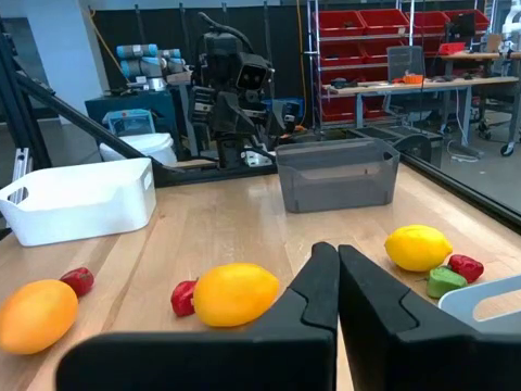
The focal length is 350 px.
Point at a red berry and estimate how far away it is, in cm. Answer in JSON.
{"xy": [182, 293], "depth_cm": 35.2}
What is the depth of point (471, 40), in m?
3.95
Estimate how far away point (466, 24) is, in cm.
394.4
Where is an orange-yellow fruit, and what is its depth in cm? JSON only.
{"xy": [34, 318], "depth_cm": 29.9}
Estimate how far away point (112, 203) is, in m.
0.51
